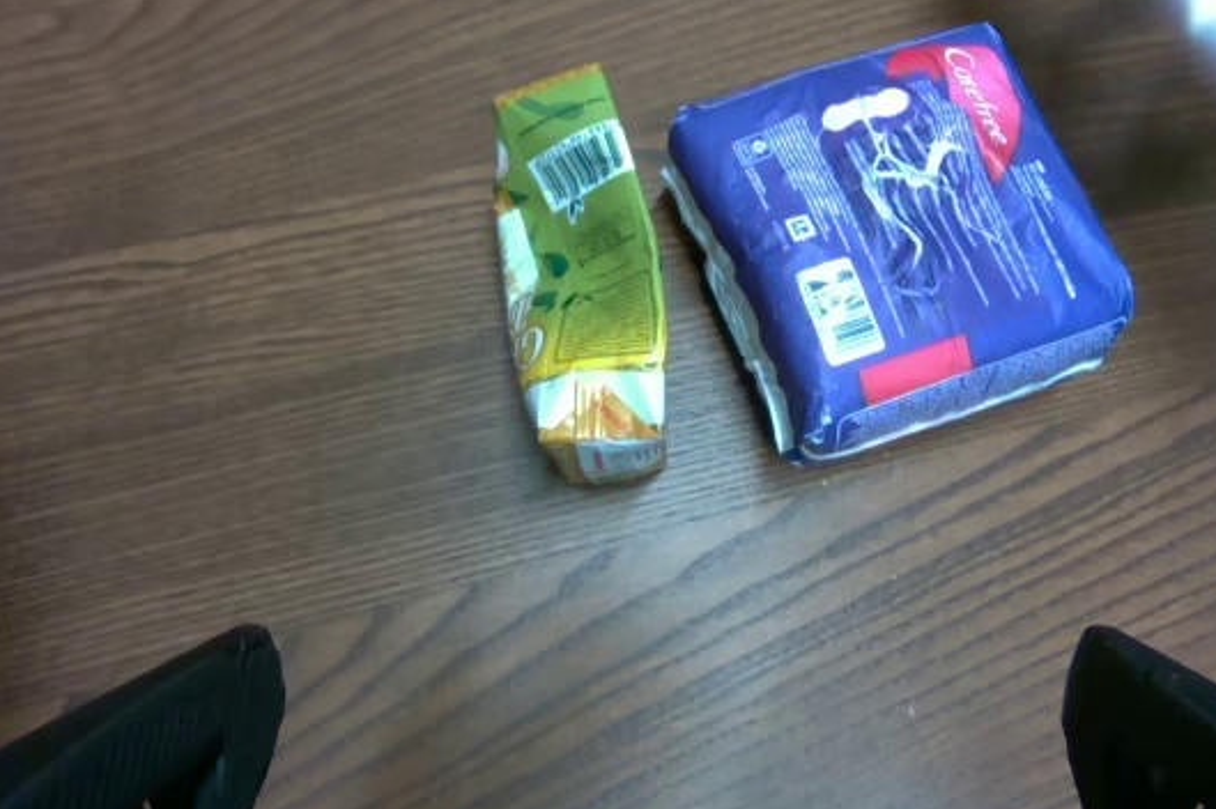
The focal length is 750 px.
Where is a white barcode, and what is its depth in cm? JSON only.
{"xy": [833, 290], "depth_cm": 23.7}
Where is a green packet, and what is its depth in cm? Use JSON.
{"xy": [578, 240], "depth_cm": 24.0}
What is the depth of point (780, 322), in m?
0.239
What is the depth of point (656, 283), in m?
0.231
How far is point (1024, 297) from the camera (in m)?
0.238
